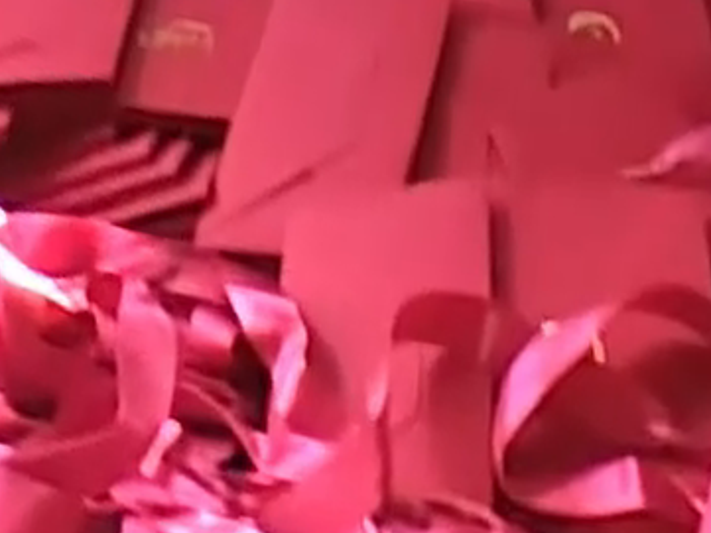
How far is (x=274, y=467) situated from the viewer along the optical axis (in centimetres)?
45.2

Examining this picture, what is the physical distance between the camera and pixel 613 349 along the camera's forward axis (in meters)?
0.47

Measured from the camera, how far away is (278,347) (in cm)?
47.8

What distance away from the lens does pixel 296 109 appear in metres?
0.56

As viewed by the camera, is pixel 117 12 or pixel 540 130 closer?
pixel 540 130

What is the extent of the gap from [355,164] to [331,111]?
0.03 meters

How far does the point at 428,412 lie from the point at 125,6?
268mm

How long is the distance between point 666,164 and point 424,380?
0.13 metres

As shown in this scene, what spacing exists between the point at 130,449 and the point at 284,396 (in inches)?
2.15

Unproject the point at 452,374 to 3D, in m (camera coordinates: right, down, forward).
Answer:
(0.030, 0.034, 0.465)

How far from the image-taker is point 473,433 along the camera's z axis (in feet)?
1.47

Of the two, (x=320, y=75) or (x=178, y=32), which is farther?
(x=178, y=32)

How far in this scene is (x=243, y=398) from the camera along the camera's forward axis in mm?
484

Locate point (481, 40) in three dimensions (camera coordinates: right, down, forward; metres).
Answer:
(0.048, -0.087, 0.577)

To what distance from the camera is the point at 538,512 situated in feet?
1.41

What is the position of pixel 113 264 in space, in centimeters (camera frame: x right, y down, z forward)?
(-8.3, -0.1, 51.4)

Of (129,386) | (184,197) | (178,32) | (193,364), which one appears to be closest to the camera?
(129,386)

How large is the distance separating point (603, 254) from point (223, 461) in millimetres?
142

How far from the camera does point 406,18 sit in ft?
1.90

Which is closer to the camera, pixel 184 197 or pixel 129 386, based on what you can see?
pixel 129 386

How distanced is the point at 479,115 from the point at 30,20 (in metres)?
0.20

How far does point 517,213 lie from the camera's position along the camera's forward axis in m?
0.51

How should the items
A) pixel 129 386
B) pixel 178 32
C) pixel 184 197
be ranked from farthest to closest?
pixel 178 32, pixel 184 197, pixel 129 386
